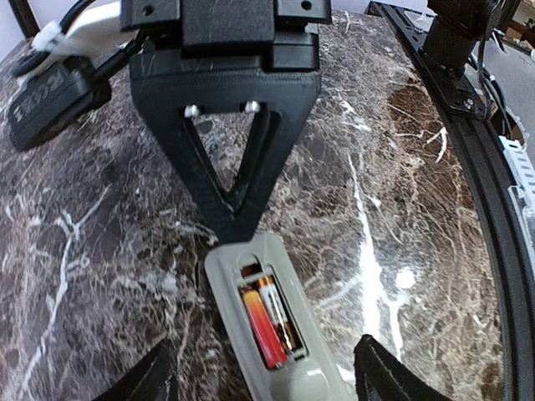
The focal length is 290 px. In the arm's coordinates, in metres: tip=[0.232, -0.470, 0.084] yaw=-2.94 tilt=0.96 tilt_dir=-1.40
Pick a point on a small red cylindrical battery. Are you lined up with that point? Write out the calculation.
Small red cylindrical battery: pixel (272, 348)
Going straight down, the gripper lands at: (263, 354)
Offset right in the picture: about 0.005 m
Offset up in the picture: about 0.003 m
Picture right, in the arm's axes = (cos(yaw), sin(yaw)) = (cos(-2.94), sin(-2.94)) = (-0.980, -0.200)
Picture up, in the arm's axes = (-sin(yaw), cos(yaw)) = (0.200, -0.980)
Move = offset right * picture right + offset up * picture up = 0.005 * (-0.980, -0.200) + 0.003 * (0.200, -0.980) = (-0.004, -0.004) m
New position = tip + move = (0.232, -0.470) + (-0.004, -0.004) = (0.228, -0.474) m
Distance to move = sqrt((-0.004)^2 + (-0.004)^2) = 0.006 m
Lined up (within 0.02 m)? 0.006 < 0.02, so yes
